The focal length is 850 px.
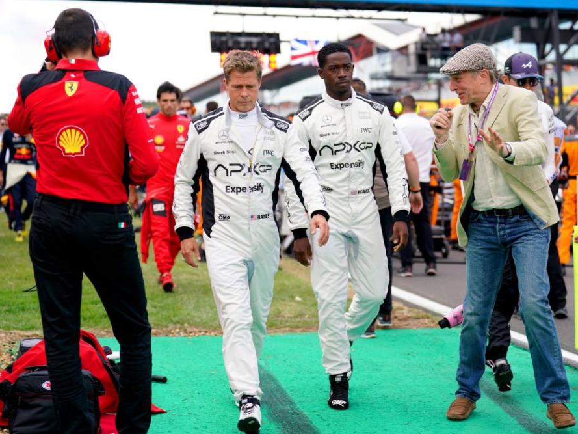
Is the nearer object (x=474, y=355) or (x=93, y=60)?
(x=93, y=60)

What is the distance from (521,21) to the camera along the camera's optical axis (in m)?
35.9

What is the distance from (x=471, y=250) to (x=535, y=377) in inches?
32.4

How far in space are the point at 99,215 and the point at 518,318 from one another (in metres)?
5.42

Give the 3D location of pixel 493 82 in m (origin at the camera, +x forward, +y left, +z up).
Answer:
(5.03, -1.20, 0.79)

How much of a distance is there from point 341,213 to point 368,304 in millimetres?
649

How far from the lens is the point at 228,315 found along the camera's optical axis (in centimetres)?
490

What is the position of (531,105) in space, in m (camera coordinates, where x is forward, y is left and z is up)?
(4.90, -1.39, 0.64)

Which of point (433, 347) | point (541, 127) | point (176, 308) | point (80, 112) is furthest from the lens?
point (176, 308)

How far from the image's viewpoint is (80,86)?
396cm

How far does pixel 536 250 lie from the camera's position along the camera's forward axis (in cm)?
486

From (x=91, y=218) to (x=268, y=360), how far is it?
292 centimetres

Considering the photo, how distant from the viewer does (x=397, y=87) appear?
4910 centimetres

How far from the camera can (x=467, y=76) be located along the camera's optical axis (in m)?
4.95

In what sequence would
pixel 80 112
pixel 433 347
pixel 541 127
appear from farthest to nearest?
pixel 433 347 → pixel 541 127 → pixel 80 112

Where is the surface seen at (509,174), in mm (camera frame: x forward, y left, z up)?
(4918, -1270, 244)

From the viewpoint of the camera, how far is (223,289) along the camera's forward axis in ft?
16.3

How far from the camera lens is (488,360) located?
234 inches

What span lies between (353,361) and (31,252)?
124 inches

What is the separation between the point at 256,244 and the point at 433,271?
6.93 meters

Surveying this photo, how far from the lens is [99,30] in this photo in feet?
13.5

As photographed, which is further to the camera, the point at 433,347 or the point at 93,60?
the point at 433,347

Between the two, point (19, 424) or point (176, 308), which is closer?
point (19, 424)
